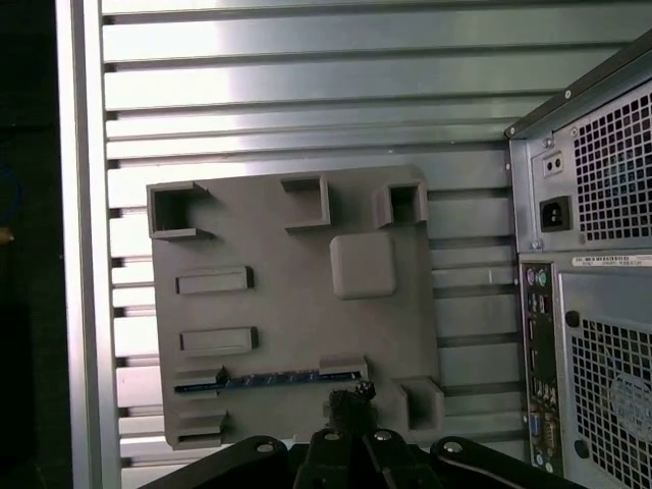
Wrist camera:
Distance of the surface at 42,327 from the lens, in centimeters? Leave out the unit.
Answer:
107.4
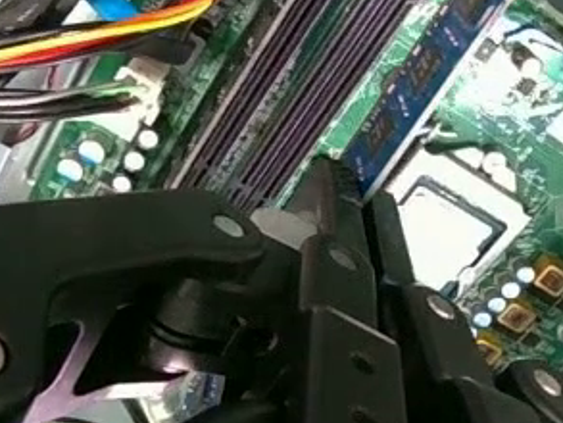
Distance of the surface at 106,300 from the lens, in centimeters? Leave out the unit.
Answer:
9.9
